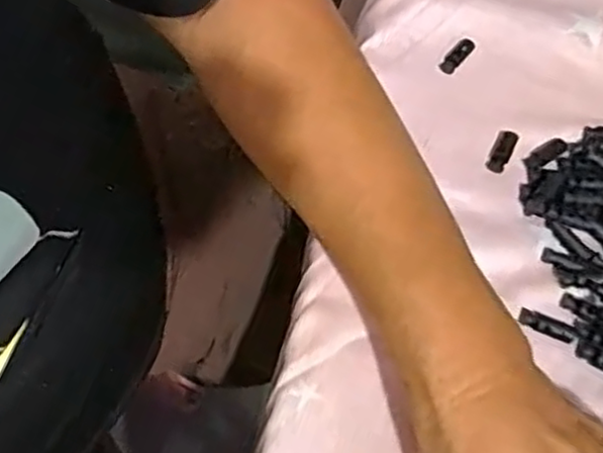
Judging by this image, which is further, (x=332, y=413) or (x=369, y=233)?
(x=332, y=413)

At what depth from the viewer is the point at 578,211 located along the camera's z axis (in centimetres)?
38.6

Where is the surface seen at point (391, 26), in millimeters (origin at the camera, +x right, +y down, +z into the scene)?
(54, -125, 423)

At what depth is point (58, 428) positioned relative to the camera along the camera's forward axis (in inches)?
13.00

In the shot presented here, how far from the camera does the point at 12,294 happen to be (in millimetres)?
262

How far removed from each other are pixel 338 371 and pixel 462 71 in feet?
0.638

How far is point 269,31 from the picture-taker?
0.288 meters

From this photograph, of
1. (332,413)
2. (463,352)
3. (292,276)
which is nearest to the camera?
(463,352)

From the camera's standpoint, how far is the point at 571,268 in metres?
0.378

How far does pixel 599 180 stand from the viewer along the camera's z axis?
38.8 cm

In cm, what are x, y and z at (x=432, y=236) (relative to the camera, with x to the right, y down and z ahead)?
(5.0, 0.2, 28.4)

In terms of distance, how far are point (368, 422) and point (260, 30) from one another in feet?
0.618

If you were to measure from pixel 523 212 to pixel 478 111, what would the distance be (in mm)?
64

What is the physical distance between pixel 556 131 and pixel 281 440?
230 mm

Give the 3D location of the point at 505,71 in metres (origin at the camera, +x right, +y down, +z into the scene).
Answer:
(0.120, -0.095, 0.422)

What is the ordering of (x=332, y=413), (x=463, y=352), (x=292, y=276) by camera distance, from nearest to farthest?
1. (x=463, y=352)
2. (x=332, y=413)
3. (x=292, y=276)

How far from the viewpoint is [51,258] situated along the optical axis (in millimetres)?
273

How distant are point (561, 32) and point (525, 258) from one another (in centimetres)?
14.9

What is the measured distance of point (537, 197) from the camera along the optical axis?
391 mm

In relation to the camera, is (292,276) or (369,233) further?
(292,276)

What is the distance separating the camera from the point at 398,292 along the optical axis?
278 millimetres

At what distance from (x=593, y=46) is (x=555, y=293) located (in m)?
0.161
